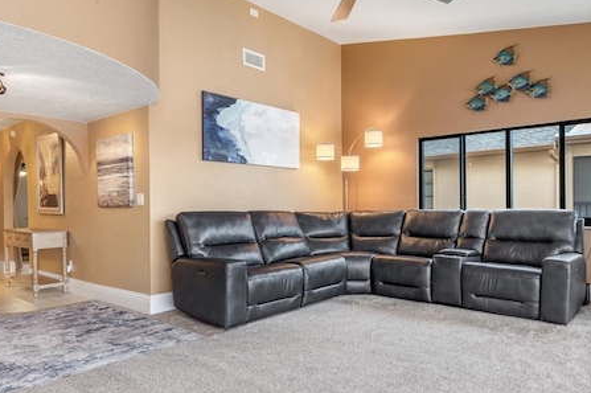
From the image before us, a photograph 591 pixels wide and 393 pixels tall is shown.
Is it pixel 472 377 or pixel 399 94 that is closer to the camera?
pixel 472 377

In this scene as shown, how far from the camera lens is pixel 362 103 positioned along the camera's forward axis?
648 cm

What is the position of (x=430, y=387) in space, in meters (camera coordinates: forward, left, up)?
(2.31, -0.79, -1.11)

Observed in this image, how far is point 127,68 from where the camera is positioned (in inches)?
136

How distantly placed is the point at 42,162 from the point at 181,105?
3042 millimetres

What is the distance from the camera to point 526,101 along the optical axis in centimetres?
489

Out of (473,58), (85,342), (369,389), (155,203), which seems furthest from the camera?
(473,58)

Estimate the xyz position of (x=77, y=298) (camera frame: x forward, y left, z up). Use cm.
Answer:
(527, 259, -123)

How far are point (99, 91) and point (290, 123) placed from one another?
2.43m

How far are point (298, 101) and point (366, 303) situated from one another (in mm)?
3072

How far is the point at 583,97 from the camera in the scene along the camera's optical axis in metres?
4.47

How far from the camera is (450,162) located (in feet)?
18.6

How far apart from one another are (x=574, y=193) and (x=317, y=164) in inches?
136

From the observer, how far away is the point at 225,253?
4373 mm

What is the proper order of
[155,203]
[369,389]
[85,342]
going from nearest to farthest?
[369,389]
[85,342]
[155,203]

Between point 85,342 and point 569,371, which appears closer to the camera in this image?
point 569,371

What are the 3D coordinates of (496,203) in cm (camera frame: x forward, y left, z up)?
(525, -267, -9)

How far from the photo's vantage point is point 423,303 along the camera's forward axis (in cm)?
435

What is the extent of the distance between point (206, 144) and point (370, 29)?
285 centimetres

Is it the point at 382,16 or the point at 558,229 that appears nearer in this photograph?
the point at 558,229

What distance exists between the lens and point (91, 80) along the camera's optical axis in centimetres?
379

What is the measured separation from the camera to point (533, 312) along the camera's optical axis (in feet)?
11.7

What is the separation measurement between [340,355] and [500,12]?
4.12m
